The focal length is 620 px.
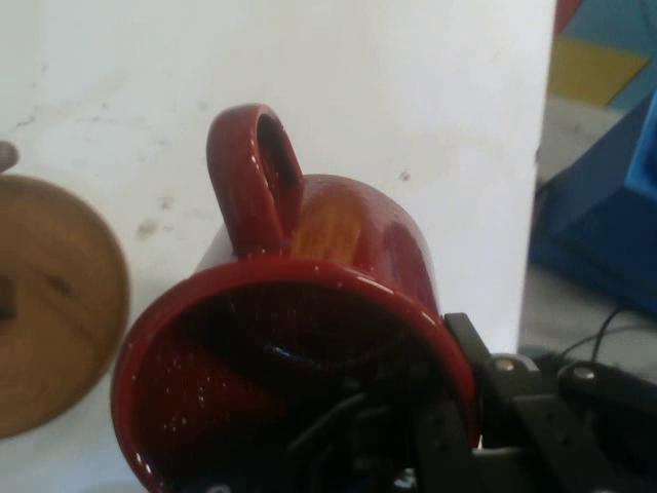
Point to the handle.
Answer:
[257, 175]

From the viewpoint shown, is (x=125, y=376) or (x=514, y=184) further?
(x=514, y=184)

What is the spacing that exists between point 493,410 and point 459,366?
0.013 metres

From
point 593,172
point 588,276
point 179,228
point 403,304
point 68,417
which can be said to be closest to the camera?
point 403,304

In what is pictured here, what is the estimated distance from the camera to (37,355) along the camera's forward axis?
0.344 metres

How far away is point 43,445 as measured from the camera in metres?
0.339

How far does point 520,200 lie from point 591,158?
82.5 cm

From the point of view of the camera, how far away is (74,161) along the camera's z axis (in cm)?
38.9

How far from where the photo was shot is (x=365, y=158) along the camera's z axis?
0.412m

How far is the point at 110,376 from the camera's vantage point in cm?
35.5

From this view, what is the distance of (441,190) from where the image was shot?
41.1 cm

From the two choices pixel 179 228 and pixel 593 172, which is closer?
pixel 179 228

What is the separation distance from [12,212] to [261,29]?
7.93 inches

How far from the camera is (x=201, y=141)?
403 mm

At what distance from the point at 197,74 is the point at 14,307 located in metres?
0.186

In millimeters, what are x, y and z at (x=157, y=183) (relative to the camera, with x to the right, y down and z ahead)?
(-108, -39, 391)

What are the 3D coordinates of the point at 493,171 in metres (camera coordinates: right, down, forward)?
(0.110, -0.050, 0.420)

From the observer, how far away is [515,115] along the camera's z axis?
1.425 feet
